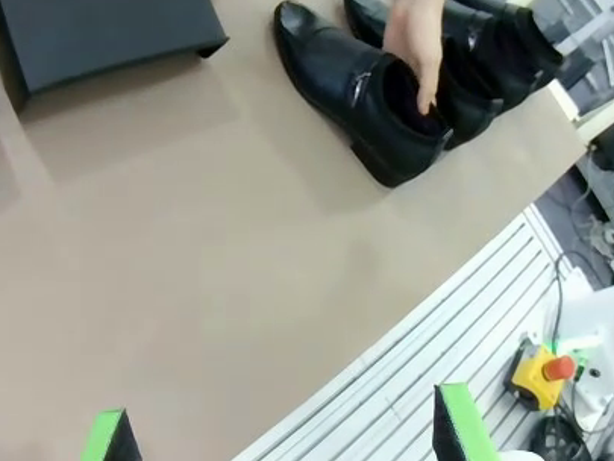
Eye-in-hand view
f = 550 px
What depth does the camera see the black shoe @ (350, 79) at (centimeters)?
The camera is 59.1 cm from the black shoe @ (350, 79).
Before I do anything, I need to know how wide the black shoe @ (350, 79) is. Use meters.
I'd say 0.101 m.
